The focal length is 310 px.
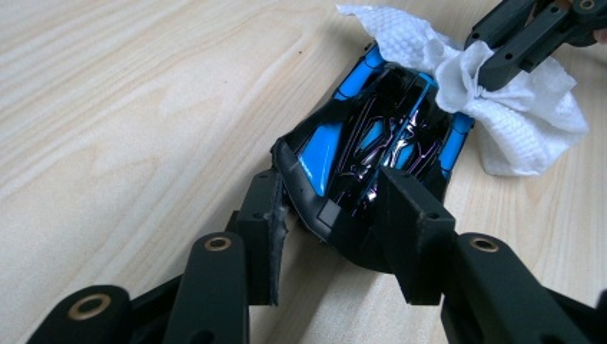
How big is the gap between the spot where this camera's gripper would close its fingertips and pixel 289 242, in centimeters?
2.9

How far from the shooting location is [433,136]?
12.4cm

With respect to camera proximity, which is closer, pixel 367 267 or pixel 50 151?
pixel 367 267

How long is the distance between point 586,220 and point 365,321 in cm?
14.9

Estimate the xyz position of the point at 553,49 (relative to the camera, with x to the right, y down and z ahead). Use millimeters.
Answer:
(115, -57, 142)

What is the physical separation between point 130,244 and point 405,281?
0.093m

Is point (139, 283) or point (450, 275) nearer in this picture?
point (450, 275)

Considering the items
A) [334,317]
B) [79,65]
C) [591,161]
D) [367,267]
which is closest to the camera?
[367,267]

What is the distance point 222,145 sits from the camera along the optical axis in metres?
0.138

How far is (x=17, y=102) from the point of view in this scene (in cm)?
12.4

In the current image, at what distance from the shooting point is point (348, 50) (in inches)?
7.48

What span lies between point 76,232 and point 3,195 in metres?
0.028

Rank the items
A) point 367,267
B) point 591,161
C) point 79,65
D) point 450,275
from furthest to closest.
point 591,161 > point 79,65 > point 367,267 > point 450,275

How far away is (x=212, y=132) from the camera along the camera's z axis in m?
0.140

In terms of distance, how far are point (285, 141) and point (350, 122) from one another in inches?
1.11

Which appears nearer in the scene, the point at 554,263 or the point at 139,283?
the point at 139,283

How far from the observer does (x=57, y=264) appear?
102 mm

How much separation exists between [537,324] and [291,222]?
8.8 centimetres

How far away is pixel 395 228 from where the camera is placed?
0.273 feet

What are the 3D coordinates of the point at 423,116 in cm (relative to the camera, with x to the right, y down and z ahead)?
(4.9, -2.3, 12.7)

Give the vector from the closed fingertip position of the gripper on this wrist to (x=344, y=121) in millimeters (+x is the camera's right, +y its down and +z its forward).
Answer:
(6, -26, 2)

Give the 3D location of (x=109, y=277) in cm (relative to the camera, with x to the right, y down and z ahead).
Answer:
(-6.6, 3.5, 10.4)

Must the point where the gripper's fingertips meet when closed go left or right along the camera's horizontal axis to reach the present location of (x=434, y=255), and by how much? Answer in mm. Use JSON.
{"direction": "right", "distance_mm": 20}

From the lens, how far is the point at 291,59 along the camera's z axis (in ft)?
0.571

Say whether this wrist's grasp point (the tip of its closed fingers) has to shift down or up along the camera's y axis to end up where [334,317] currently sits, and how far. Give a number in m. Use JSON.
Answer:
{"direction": "down", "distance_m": 0.047}

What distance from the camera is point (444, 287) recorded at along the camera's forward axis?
0.236ft

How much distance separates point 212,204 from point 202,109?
0.047 m
